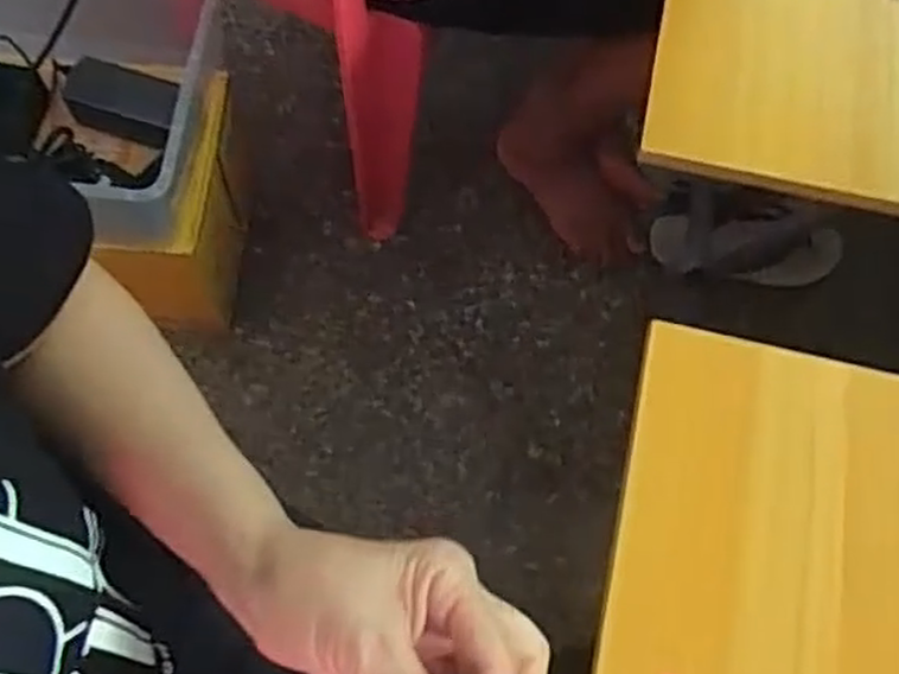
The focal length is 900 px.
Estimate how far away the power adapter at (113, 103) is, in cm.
92.4
